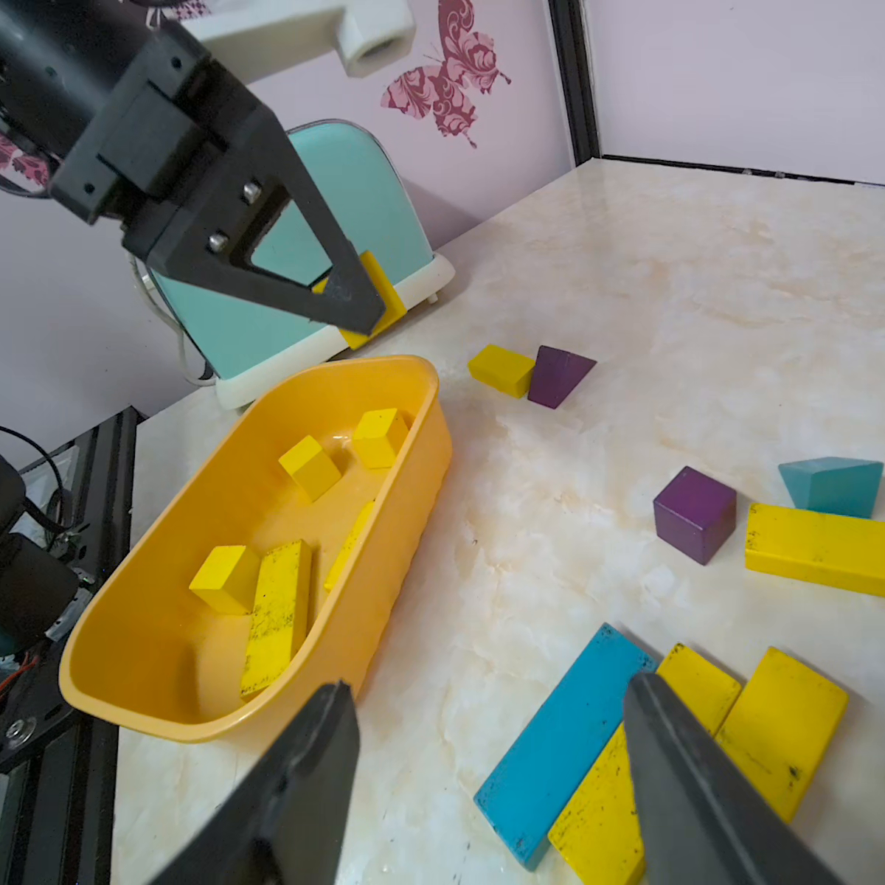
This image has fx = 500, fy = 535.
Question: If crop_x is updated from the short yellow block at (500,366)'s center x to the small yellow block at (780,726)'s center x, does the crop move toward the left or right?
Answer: Right.

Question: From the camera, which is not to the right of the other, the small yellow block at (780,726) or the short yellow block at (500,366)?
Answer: The short yellow block.

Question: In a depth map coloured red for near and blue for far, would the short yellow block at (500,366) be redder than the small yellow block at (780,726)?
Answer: No.

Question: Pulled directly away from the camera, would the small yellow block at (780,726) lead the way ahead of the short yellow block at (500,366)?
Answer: No.

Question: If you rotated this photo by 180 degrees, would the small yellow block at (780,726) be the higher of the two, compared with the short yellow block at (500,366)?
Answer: Yes.

